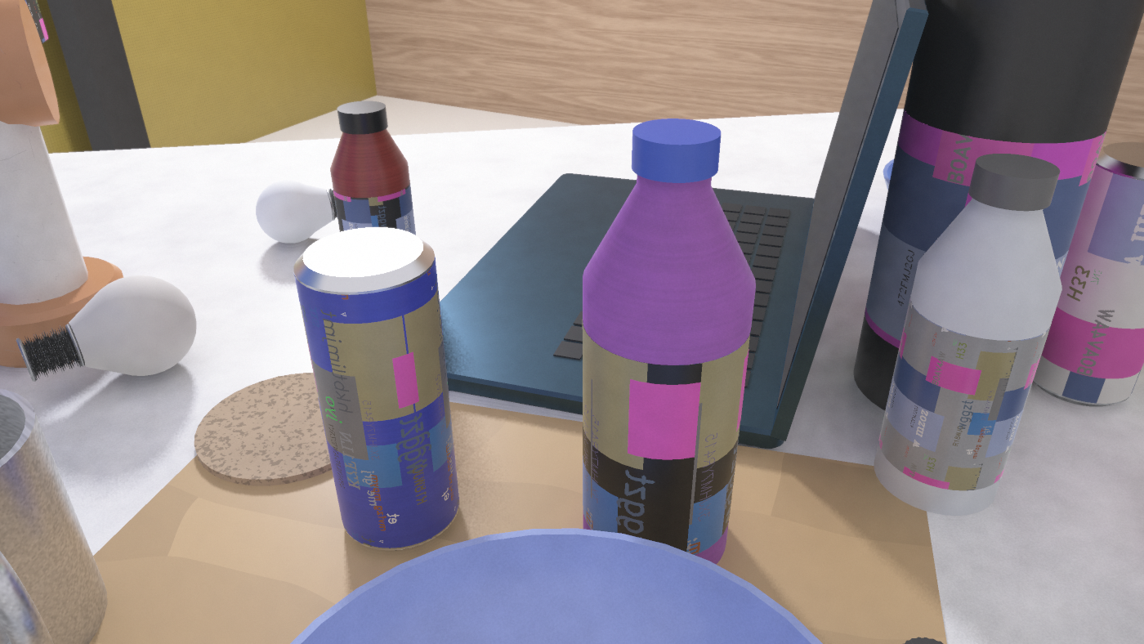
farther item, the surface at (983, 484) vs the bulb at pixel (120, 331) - The bulb at pixel (120, 331).
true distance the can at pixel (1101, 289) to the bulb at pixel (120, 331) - 51.6 centimeters.
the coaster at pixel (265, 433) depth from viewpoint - 43.1 centimeters.
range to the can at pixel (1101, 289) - 42.1 centimeters.
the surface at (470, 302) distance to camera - 53.6 centimeters.
